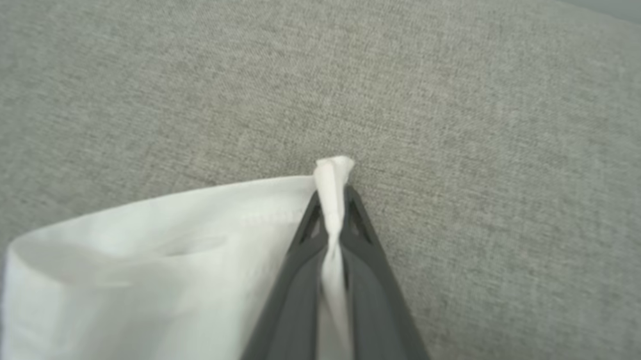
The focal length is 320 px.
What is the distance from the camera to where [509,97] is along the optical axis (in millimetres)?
118

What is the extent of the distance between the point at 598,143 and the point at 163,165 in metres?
0.15

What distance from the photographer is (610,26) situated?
0.13 m

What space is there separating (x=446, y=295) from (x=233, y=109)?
9.5cm

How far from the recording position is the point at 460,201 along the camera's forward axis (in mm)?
106

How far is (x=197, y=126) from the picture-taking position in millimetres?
112

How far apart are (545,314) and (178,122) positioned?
134 millimetres

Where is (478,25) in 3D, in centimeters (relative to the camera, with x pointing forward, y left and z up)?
(13.0, -6.6, 6.5)

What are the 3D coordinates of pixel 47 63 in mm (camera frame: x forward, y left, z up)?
(119, 107, 46)

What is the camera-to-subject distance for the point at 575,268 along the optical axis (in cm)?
9.8

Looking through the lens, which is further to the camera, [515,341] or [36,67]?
[36,67]

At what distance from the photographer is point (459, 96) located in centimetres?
11.8

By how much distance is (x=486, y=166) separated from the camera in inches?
4.28

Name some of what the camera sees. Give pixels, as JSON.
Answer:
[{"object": "white sleeve", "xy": [168, 242]}]

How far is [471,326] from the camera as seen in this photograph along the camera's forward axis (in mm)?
98

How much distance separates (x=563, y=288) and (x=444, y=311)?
0.123 feet

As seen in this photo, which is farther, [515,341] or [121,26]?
[121,26]

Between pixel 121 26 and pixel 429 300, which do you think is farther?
pixel 121 26
